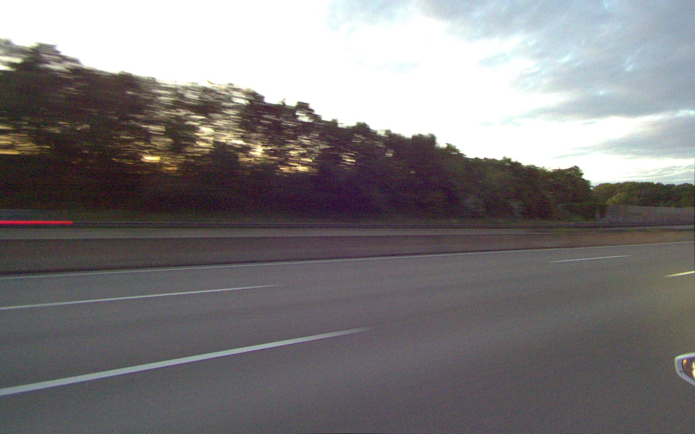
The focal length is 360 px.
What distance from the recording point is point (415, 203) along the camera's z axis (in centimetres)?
4927

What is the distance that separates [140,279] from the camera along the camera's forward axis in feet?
27.2

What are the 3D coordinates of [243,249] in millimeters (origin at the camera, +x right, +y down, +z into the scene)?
(-3518, 942, 11743)

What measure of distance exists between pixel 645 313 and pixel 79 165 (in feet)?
128

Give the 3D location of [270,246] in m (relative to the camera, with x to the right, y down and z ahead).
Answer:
(-2.73, 0.89, 12.24)

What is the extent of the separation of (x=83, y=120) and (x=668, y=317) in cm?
3959

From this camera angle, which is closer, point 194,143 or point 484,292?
point 484,292

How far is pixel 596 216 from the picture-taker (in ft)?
245

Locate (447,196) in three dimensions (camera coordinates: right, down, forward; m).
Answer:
(14.75, -3.28, 53.83)

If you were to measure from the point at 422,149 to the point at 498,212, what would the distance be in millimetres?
19445

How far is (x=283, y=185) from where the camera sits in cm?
3978

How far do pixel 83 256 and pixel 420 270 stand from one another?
9291 mm

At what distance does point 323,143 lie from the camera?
1787 inches

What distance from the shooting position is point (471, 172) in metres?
64.4

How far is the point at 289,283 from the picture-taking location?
822 centimetres

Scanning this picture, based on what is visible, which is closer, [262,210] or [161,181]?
[161,181]

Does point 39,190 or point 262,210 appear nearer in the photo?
point 39,190

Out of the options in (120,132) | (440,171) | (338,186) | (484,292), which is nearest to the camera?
(484,292)

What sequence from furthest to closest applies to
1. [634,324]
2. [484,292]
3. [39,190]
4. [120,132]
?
[120,132], [39,190], [484,292], [634,324]

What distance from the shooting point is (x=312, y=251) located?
1301 cm

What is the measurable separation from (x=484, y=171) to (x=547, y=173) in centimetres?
2686

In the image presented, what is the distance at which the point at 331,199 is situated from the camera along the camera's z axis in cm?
4152

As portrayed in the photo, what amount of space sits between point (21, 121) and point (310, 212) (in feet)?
83.2
